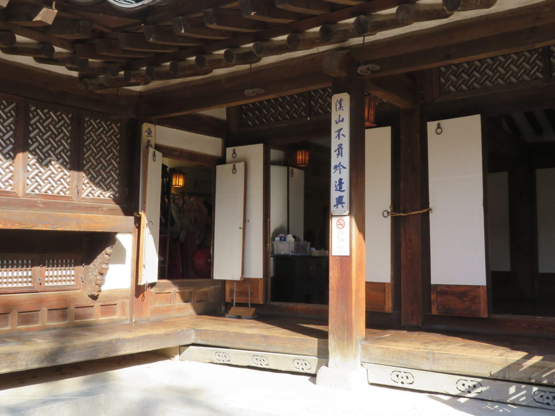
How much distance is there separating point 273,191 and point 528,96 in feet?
12.1

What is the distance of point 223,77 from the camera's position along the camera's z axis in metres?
6.39

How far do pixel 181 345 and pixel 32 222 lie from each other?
210cm

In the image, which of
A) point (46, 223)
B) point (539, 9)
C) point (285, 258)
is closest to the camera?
point (539, 9)

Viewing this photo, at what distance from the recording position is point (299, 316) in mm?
7198

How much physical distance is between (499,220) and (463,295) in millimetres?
4566

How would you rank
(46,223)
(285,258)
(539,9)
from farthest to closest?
(285,258) > (46,223) > (539,9)

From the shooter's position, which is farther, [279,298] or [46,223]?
[279,298]

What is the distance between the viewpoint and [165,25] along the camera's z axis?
4.88m

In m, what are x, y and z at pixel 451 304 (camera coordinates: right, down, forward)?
(1.89, 1.05, 5.93)

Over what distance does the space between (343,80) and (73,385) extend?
12.4 feet

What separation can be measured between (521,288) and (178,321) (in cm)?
597

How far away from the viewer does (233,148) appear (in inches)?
317

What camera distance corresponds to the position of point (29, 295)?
19.7ft

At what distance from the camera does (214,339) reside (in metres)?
6.19

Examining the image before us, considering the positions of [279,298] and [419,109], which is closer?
[419,109]

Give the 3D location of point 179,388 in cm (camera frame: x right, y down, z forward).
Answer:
(-88, 165, 516)

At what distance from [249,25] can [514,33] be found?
2243mm

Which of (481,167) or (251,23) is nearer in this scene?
(251,23)

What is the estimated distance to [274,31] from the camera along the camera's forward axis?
4931 mm

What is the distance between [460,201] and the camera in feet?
19.4

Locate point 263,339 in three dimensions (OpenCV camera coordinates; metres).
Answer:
(-0.14, 1.35, 5.73)

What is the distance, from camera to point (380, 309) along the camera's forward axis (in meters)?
6.44
